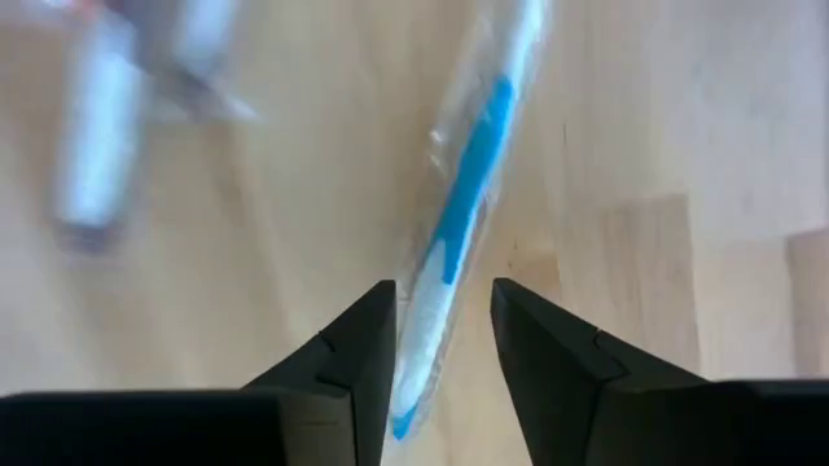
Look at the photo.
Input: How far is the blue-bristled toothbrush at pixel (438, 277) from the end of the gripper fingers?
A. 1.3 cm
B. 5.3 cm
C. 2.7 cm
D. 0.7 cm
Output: C. 2.7 cm
